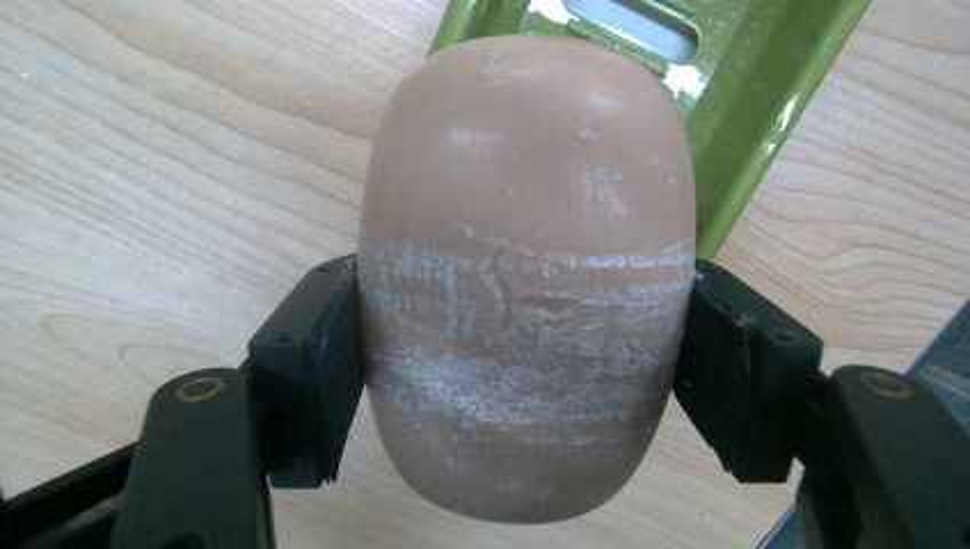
Input: compared to the soap, is the green dish at [740, 53] farther from or closer to the camera?
A. farther
B. closer
Output: A
Input: Is the 0.09 m finger gap too small to fit the soap?
A. No
B. Yes
Output: A
Input: Direction in the image for moving the green dish at [740, 53] to the soap? Pick up or down.
A. down
B. up
Output: A
